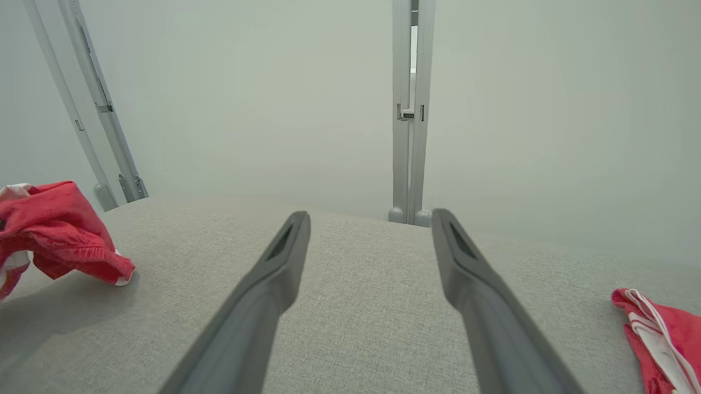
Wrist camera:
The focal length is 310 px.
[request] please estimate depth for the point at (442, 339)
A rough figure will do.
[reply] I'd say 274 mm.
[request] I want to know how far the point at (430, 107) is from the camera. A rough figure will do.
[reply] Close to 652 mm.
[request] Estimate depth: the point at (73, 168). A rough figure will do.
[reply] About 960 mm.
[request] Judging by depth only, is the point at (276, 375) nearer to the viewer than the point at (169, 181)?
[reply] Yes
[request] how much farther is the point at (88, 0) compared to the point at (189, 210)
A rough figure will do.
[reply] The gap is 304 mm.
